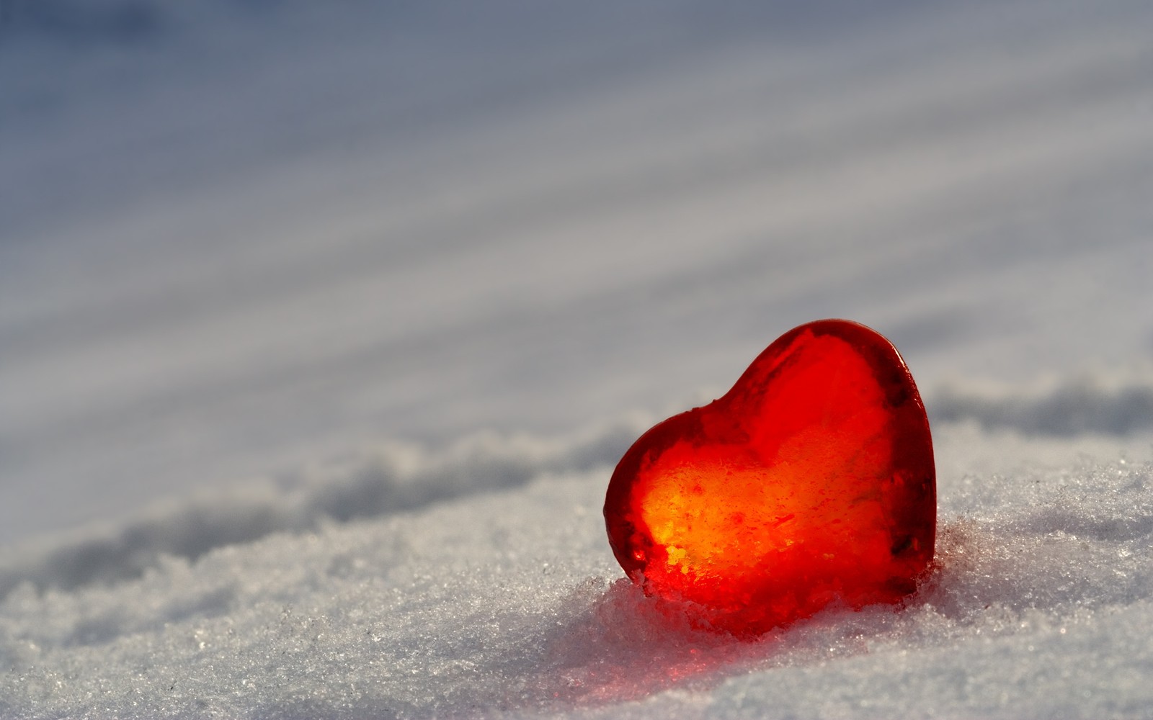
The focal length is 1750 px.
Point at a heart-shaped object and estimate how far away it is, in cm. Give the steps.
Location: (784, 487)
Endpoints: (632, 579), (922, 406)
Size in the image = √((922 − 632)² + (579 − 406)²) = 338 px
Physical size ≈ 2.9 cm
Distance = focal length × physical size / size in the image = 1750 × 2.9 / 338 = 15.0 cm
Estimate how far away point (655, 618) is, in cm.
15.0
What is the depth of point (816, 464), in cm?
15.0
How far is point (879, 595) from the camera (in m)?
0.148
